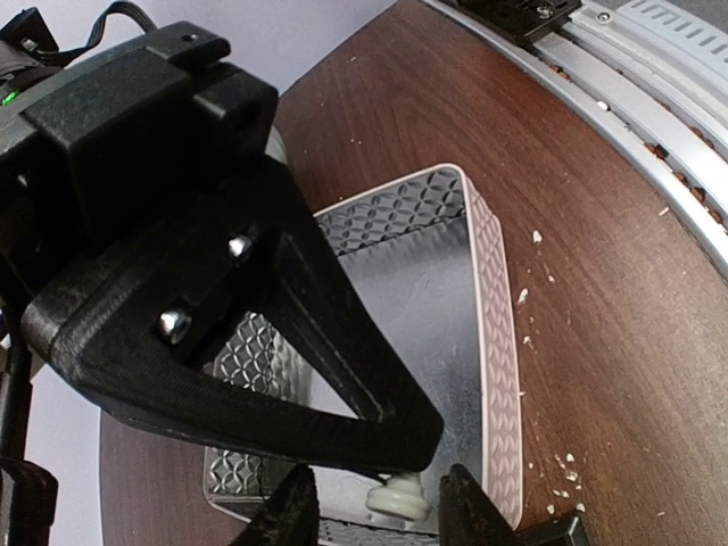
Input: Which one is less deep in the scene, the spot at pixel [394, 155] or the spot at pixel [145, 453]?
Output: spot at pixel [394, 155]
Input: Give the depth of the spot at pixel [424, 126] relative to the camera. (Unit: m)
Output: 0.269
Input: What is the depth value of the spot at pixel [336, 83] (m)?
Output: 0.381
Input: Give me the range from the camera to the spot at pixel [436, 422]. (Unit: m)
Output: 0.088
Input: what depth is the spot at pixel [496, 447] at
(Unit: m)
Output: 0.125
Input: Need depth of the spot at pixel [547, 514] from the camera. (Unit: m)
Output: 0.133
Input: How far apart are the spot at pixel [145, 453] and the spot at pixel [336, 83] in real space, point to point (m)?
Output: 0.463
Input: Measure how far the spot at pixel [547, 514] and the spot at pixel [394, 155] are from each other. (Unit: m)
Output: 0.250
